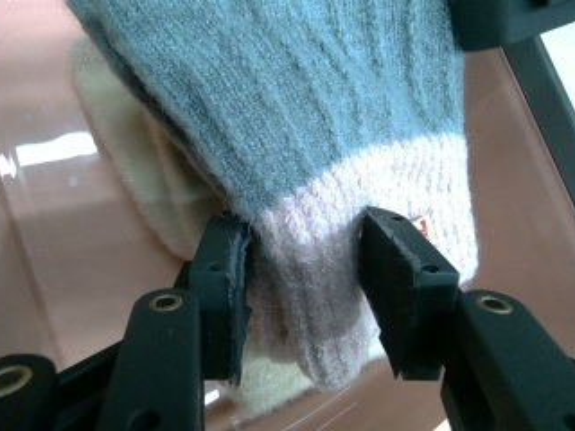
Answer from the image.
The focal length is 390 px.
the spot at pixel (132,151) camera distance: 15.2 centimeters
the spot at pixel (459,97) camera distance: 10.5 centimeters
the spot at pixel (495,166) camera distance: 17.0 centimeters
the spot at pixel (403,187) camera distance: 10.6 centimeters
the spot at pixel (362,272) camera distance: 9.6 centimeters
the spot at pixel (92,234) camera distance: 14.7 centimeters
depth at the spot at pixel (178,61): 8.1 centimeters
